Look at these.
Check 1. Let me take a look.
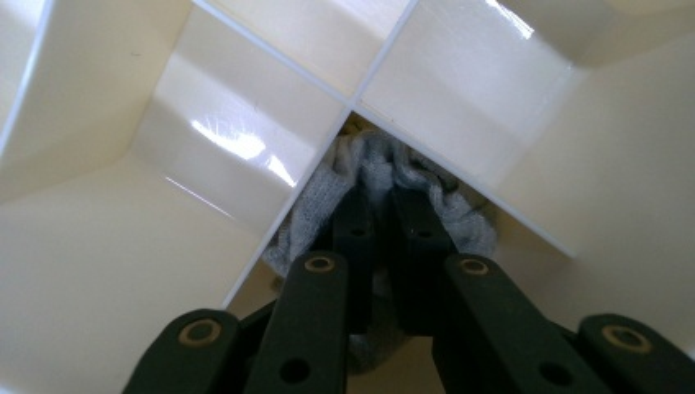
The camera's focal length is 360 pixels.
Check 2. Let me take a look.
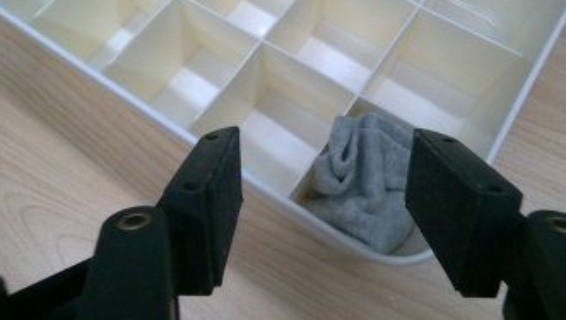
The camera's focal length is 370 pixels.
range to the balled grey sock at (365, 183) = 18.5 centimetres
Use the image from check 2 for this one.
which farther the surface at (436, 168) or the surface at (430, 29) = The surface at (430, 29)
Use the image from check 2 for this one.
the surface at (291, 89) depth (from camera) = 22.0 centimetres
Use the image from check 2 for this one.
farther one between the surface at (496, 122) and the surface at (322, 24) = The surface at (322, 24)
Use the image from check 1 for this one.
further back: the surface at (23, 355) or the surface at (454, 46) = The surface at (454, 46)
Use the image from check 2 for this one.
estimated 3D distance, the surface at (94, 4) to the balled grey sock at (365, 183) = 19.7 centimetres
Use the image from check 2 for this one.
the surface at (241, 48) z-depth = 21.4 centimetres
